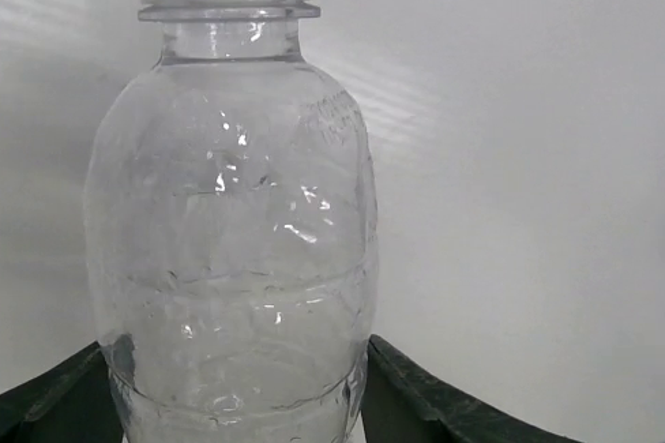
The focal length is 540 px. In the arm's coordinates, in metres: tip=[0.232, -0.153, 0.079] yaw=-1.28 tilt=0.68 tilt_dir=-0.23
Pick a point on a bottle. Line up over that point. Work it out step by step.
Bottle: pixel (230, 187)
Spot straight below the gripper: (186, 279)
Offset right in the picture ≈ -0.011 m (measured in the arm's xy plane; from this camera angle, the point appears right of the landing spot)
Offset up in the picture ≈ 0.047 m
Picture right, in the arm's axes = (cos(yaw), sin(yaw)) = (cos(-1.28), sin(-1.28)) = (0.287, -0.958)
Picture up, in the arm's axes = (-sin(yaw), cos(yaw)) = (0.958, 0.287)
Move = offset right × picture right + offset up × picture up = -0.011 × (0.287, -0.958) + 0.047 × (0.958, 0.287) = (0.042, 0.024) m
Target = tip + move = (0.232, -0.153) + (0.042, 0.024) = (0.274, -0.129) m
Distance to move = √(0.042² + 0.024²) = 0.048 m
Already lined up (within 0.02 m)? 0.048 ≥ 0.02, so no
